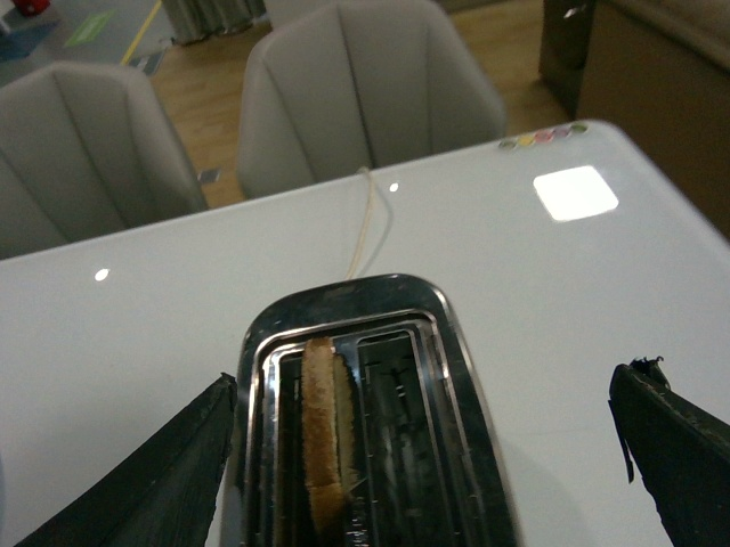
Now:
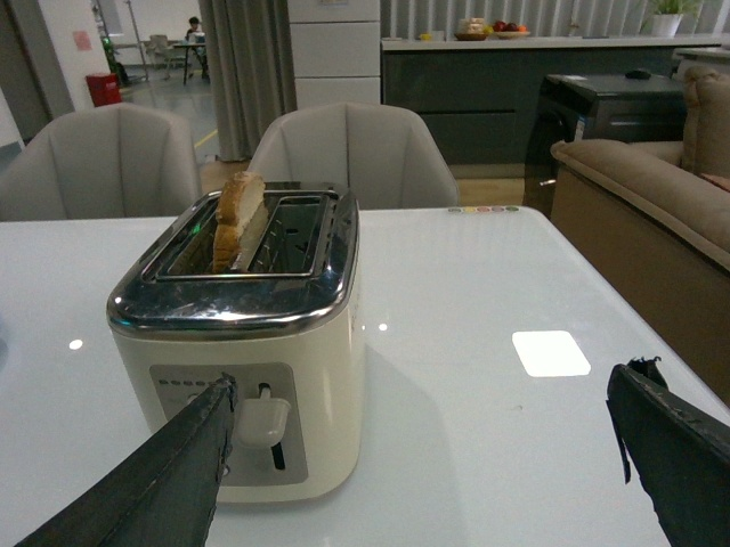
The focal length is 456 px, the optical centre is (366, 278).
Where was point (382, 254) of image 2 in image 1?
[440, 242]
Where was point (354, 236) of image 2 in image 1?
[494, 442]
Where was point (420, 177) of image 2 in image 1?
[451, 93]
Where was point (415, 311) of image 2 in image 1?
[506, 339]
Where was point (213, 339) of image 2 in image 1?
out of view
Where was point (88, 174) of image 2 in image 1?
[51, 165]
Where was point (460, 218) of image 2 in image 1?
[519, 158]
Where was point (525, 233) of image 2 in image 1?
[604, 170]
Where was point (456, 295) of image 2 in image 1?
[548, 302]
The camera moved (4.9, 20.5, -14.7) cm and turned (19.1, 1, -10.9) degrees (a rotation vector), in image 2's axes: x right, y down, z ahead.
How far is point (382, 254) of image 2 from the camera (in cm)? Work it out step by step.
Same point in image 1: (440, 242)
Lens distortion: small
Without the rotation = (440, 242) rotated by (-19.1, -1, 10.9) degrees = (425, 410)
Parallax in y = 410 - 254 = 156 px
Pixels from centre = 410 - 278 = 132 px
Depth = (focal length · move down - pixels from centre · move ahead) / parallax = (456 · 20.5 - 132 · (-14.7)) / 156 = (9348 - (-1940.4)) / 156 = 11288.4 / 156 = 72.4 cm
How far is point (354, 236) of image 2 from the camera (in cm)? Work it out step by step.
Same point in image 1: (494, 442)
Lens distortion: small
Without the rotation = (494, 442) rotated by (-19.1, -1, 10.9) degrees = (455, 671)
Parallax in y = 671 - 236 = 435 px
Pixels from centre = 671 - 278 = 393 px
Depth = (focal length · move down - pixels from centre · move ahead) / parallax = (456 · 20.5 - 393 · (-14.7)) / 435 = (9348 - (-5777.1)) / 435 = 15125.1 / 435 = 34.8 cm
